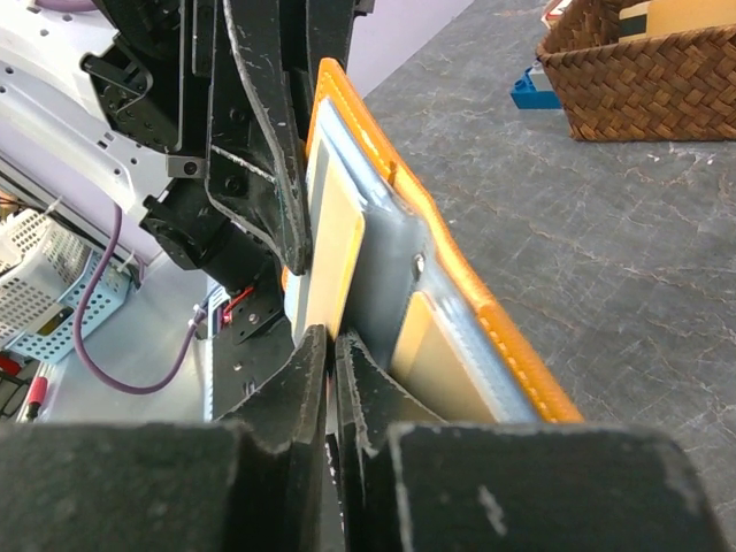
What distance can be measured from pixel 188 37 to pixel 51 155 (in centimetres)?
65.9

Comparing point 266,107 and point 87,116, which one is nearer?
point 266,107

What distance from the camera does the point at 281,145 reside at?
0.17m

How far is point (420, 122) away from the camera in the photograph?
569mm

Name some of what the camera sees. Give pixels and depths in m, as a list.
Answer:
- cream card (336, 253): 0.138 m

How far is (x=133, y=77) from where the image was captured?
0.30 m

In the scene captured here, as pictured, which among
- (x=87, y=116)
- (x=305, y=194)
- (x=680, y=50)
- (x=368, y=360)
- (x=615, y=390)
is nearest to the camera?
(x=368, y=360)

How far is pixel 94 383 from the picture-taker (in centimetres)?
68.3

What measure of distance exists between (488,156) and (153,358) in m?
0.47

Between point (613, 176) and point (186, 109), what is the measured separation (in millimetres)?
282

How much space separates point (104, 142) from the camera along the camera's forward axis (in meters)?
0.43

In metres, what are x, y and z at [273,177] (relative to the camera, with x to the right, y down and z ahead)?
(-0.036, -0.038, 0.188)

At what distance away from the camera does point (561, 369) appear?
0.29m

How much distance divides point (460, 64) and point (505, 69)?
8.6 cm

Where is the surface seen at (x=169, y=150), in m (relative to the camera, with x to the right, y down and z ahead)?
(-0.134, -0.085, 0.326)

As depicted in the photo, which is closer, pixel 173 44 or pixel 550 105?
pixel 173 44

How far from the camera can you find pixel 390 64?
2.387 ft

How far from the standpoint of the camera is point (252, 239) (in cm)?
55.7
